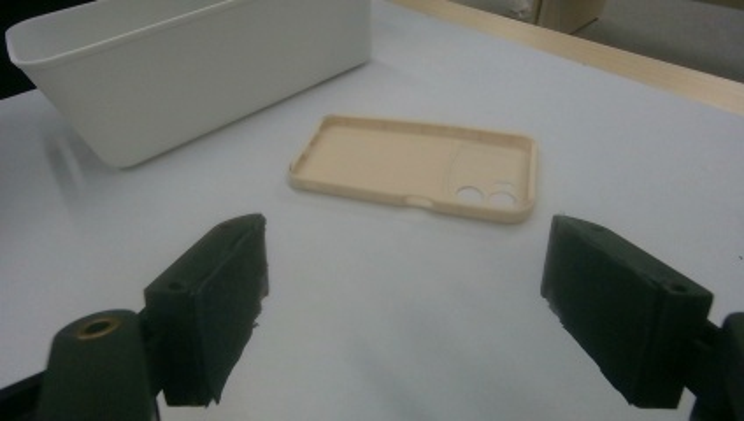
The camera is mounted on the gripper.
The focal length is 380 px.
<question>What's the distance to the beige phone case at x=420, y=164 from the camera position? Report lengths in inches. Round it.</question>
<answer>approximately 11 inches</answer>
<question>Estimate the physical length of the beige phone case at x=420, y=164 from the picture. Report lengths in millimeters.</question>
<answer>approximately 171 millimeters</answer>
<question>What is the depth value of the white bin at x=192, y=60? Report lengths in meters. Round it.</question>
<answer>approximately 0.28 meters</answer>
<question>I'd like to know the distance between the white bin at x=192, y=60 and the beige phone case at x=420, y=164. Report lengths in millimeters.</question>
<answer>approximately 186 millimeters</answer>
